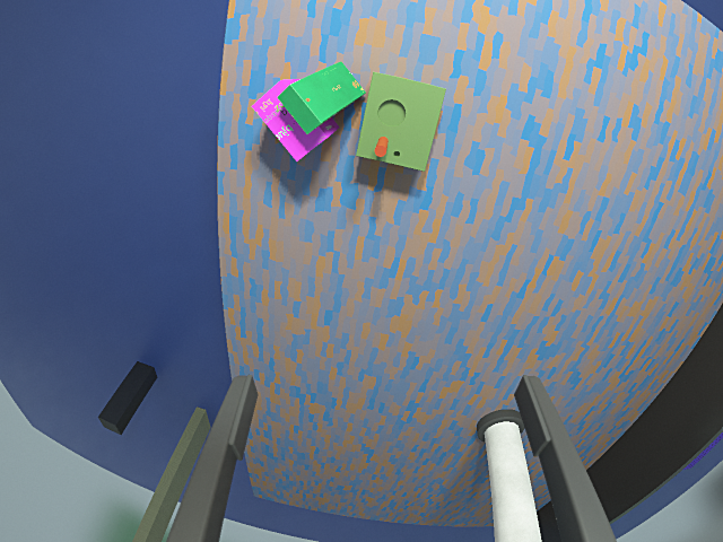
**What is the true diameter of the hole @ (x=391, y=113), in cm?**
3 cm

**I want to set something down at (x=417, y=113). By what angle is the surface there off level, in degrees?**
0 degrees

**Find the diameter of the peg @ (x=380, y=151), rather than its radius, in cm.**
1 cm

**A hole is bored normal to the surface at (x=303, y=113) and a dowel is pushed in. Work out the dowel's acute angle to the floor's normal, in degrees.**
22 degrees

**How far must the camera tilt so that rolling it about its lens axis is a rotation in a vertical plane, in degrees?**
59 degrees

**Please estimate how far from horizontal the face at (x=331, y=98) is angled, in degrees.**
67 degrees

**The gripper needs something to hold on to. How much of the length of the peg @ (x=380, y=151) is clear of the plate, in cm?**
5 cm

